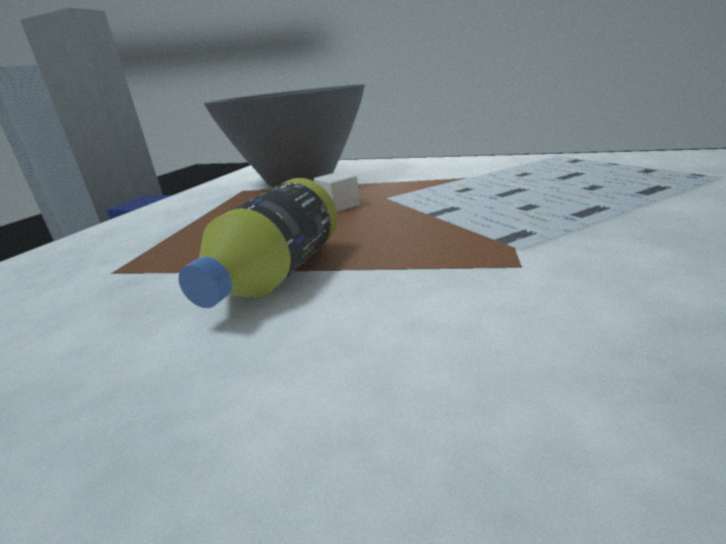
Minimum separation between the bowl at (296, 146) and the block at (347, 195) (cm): 8.1
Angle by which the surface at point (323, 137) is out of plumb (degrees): 28
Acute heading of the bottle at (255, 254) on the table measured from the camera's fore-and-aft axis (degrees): 23
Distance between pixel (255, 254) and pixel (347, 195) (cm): 22.3
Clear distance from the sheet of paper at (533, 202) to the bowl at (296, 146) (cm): 13.0
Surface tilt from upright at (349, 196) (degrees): 0
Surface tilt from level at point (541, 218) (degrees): 0
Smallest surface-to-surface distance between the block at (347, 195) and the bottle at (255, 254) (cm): 9.2
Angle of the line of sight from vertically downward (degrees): 64
